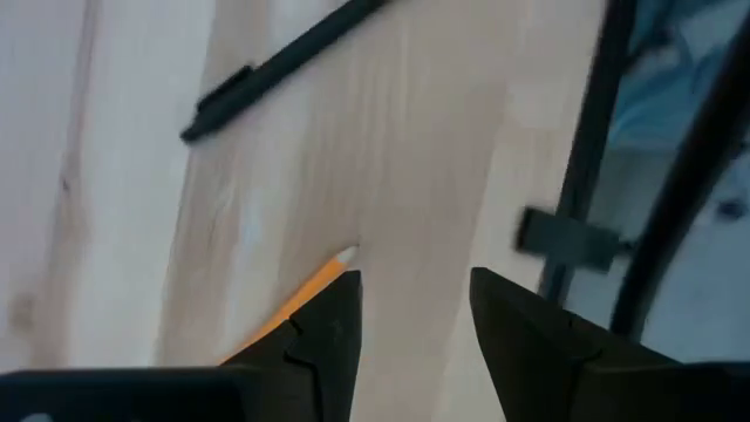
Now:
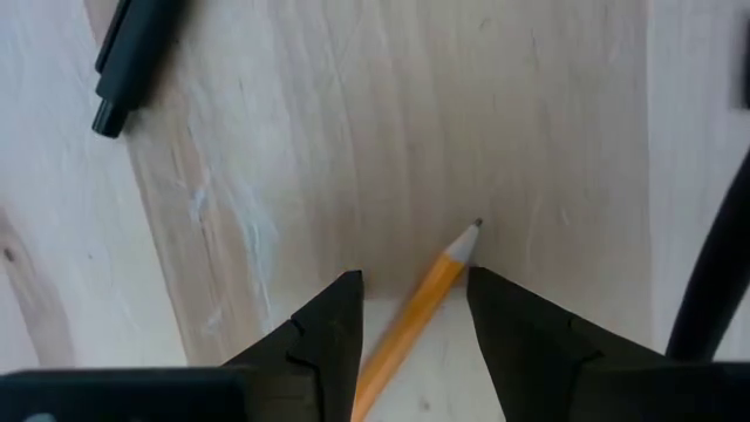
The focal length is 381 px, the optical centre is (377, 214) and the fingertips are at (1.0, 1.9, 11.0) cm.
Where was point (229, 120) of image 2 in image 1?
[262, 154]
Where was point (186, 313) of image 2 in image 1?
[179, 267]
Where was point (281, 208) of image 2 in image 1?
[269, 220]
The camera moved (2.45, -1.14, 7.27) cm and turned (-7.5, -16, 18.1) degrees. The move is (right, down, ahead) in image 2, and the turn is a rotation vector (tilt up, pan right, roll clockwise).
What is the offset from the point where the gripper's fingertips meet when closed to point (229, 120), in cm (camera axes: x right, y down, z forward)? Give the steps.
Same point in image 1: (262, 154)
Lens distortion: small
With the camera's turn undone = (262, 154) rotated by (7.5, 16, -18.1) degrees = (349, 128)
Disparity in x = 349 - 229 = 120 px
Pixels from centre = 349 - 377 = -28 px
Depth = (focal length · move right - pixels from centre · move ahead) / disparity = (381 · 2.45 - (-28) · 7.27) / 120 = (933.45 - (-203.56)) / 120 = 1137.01 / 120 = 9.5 cm
Right of the camera = (x - centre x) · depth / focal length = (229 - 377) · 9.5 / 381 = -3.7 cm
Down from the camera = (y - centre y) · depth / focal length = (120 - 214) · 9.5 / 381 = -2.3 cm
From the fingertips = (right, down, depth) - fingertips = (-3.7, -2.3, 9.5) - (1.0, 1.9, 11.0) = (-4.7, -4.2, -1.5) cm
Would closing now pinch that exact spot? no
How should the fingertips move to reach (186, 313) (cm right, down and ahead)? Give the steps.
Same point in image 1: (179, 267)
Lens distortion: small
With the camera's turn undone = (179, 267) rotated by (7.5, 16, -18.1) degrees = (316, 252)
Disparity in x = 316 - 186 = 130 px
Pixels from centre = 316 - 377 = -61 px
Depth = (focal length · move right - pixels from centre · move ahead) / disparity = (381 · 2.45 - (-61) · 7.27) / 130 = (933.45 - (-443.47)) / 130 = 1376.92 / 130 = 10.6 cm
Right of the camera = (x - centre x) · depth / focal length = (186 - 377) · 10.6 / 381 = -5.3 cm
Down from the camera = (y - centre y) · depth / focal length = (313 - 214) · 10.6 / 381 = 2.8 cm
From the fingertips = (right, down, depth) - fingertips = (-5.3, 2.8, 10.6) - (1.0, 1.9, 11.0) = (-6.3, 0.9, -0.4) cm
Would closing now pinch that exact spot? no
